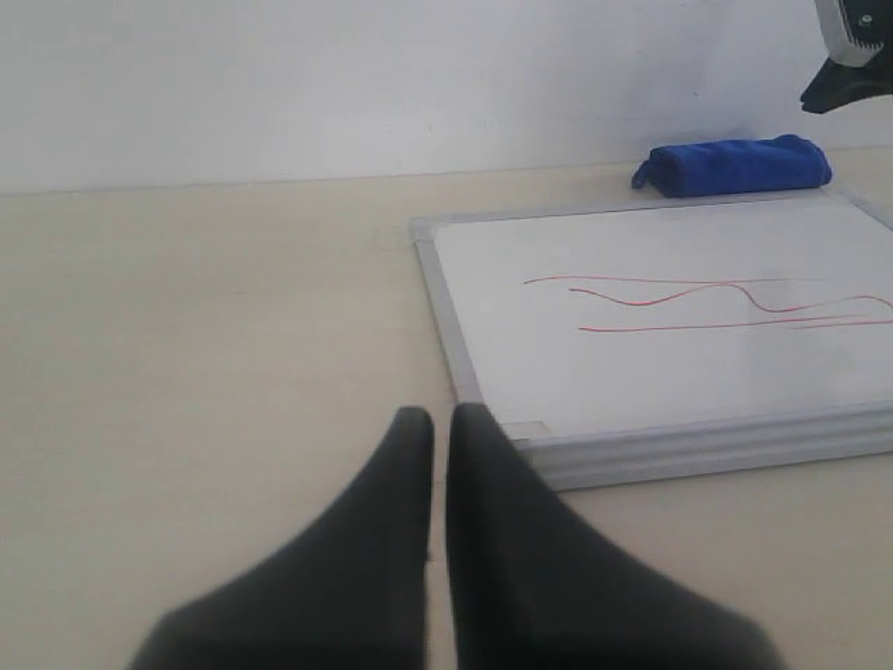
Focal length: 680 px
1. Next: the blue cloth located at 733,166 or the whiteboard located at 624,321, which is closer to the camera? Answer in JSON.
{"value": "whiteboard"}
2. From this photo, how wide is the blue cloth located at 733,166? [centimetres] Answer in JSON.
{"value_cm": 5.0}
